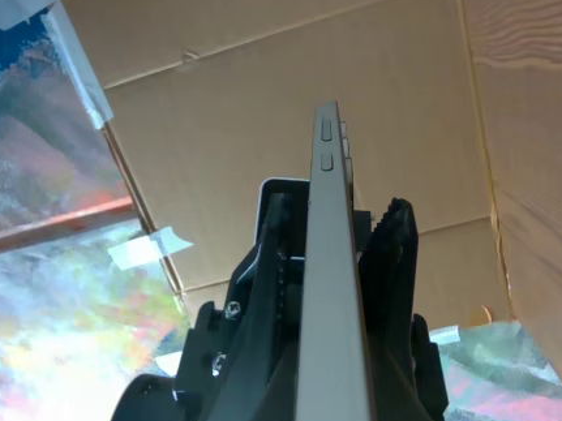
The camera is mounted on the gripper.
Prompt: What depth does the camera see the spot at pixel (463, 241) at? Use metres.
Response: 0.723 m.

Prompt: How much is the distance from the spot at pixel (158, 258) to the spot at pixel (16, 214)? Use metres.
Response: 0.266 m.

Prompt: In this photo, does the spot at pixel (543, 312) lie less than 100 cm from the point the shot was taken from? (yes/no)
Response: Yes.

